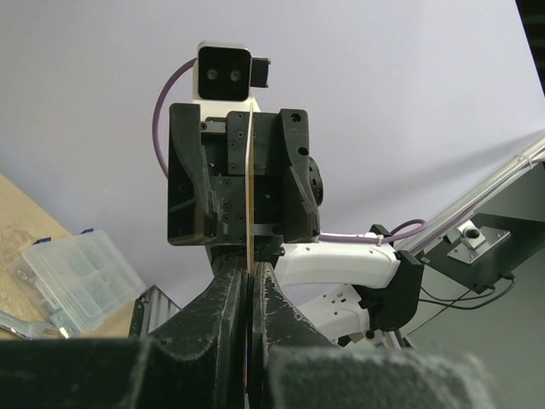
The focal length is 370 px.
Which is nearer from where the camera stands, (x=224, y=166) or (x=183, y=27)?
(x=224, y=166)

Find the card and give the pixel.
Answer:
(250, 192)

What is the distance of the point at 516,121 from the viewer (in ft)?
2.648

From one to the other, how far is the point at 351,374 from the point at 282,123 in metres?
0.246

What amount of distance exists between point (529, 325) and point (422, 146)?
2.890 metres

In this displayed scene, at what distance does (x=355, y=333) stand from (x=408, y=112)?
1.518ft

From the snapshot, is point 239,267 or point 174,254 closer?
point 239,267

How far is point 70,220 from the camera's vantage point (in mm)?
693

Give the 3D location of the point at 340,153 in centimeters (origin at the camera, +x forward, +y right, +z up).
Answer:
(75.2, 13.8, 10.3)

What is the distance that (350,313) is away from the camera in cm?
49.1

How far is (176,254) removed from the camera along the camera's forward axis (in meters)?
0.766

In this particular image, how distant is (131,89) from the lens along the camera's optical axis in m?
0.629

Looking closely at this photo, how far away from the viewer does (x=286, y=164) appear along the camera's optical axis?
24.4cm

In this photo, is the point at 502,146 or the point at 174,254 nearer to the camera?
the point at 174,254

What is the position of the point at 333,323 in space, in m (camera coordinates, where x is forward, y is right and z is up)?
(0.490, 0.081, -0.159)

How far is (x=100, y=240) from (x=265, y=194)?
0.457 m

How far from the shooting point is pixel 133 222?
720 millimetres

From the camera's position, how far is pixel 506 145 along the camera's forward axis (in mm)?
825
